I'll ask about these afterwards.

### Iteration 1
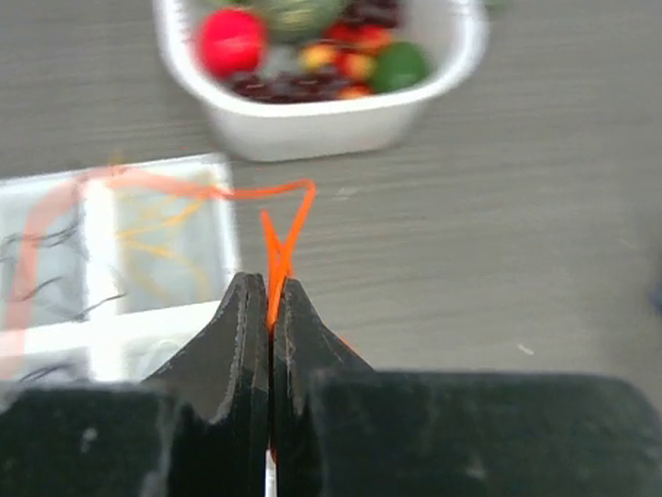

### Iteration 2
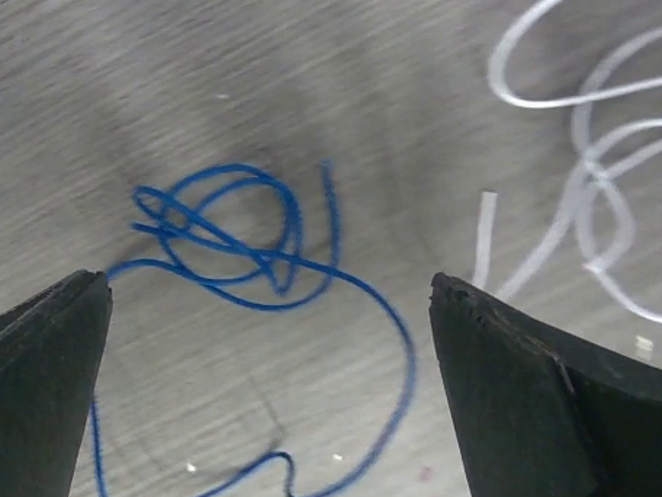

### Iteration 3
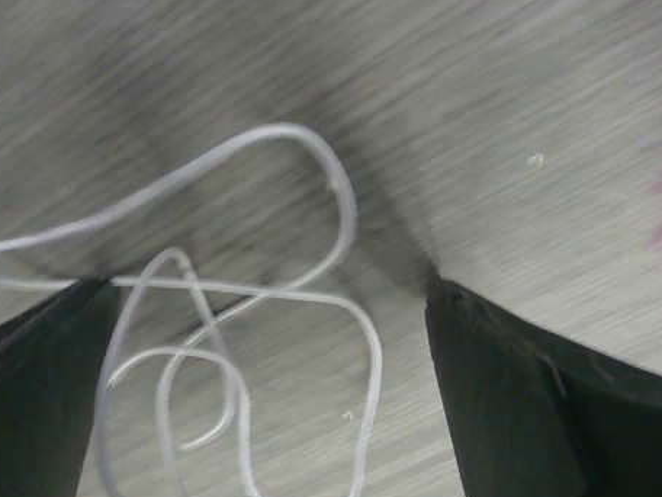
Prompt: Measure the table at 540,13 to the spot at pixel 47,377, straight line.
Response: That's roughly 12 centimeters.

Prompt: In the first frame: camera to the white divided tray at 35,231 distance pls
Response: Maybe 56 centimeters.

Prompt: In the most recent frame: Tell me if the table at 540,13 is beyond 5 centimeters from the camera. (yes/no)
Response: yes

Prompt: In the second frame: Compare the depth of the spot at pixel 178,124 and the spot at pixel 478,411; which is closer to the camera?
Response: Should be the spot at pixel 478,411.

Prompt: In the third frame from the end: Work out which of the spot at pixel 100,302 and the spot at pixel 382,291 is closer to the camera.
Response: The spot at pixel 100,302.

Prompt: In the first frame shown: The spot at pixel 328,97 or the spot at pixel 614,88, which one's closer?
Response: The spot at pixel 328,97, it seems.

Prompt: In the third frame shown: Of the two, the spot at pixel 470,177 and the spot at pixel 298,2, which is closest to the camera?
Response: Pretty sure it's the spot at pixel 298,2.

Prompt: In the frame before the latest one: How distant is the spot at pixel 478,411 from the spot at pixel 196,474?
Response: They're about 11 centimeters apart.

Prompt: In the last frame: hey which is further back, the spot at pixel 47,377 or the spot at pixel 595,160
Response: The spot at pixel 595,160 is deeper.

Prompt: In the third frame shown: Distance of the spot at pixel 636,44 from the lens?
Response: Somewhere near 13 centimeters.

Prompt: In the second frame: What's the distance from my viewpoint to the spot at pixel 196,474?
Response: 19 centimeters, roughly.

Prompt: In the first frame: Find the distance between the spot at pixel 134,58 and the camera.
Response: 64 centimeters.

